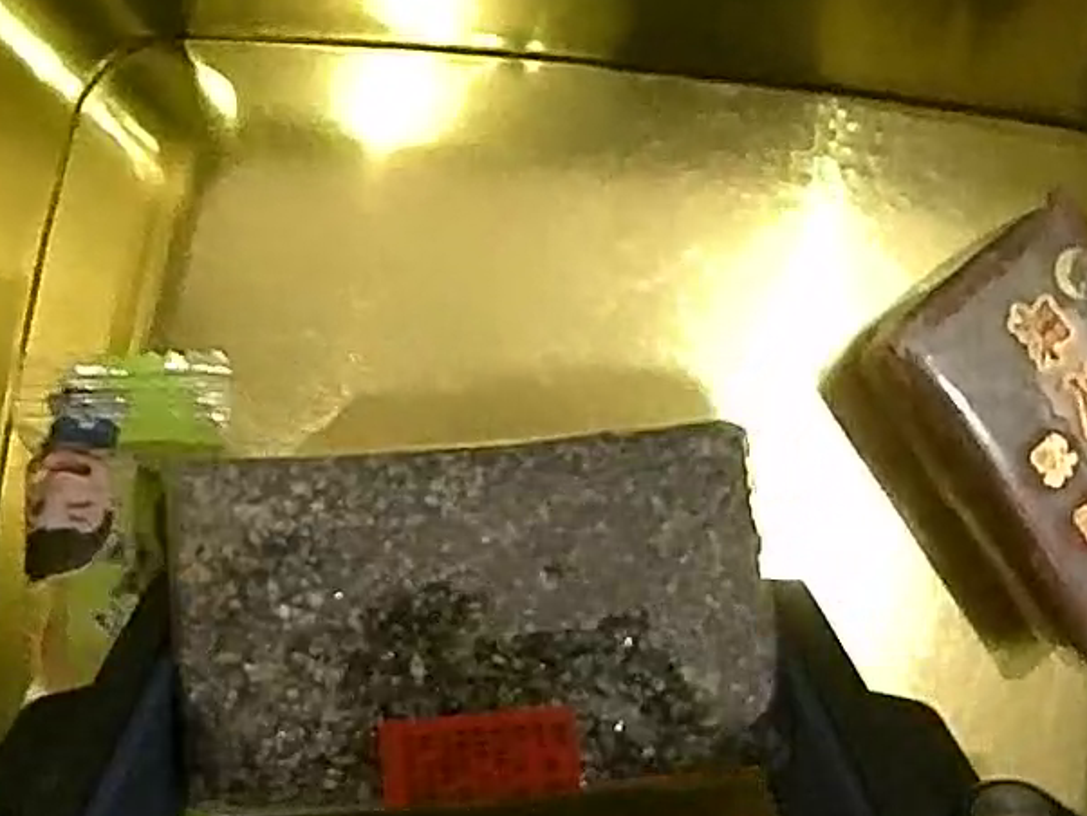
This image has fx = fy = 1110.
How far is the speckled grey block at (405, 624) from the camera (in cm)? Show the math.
Actual size ~ 5.6 cm
Opposite edges: (177, 641), (770, 598)
Size in pixels = sqrt((770 - 177)**2 + (641 - 598)**2) = 595 px
Distance = focal length * actual size / size in pixels = 1110 * 5.6 / 595 = 10.4 cm
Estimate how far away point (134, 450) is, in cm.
13.4
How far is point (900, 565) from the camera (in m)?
0.132
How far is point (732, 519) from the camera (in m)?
0.102
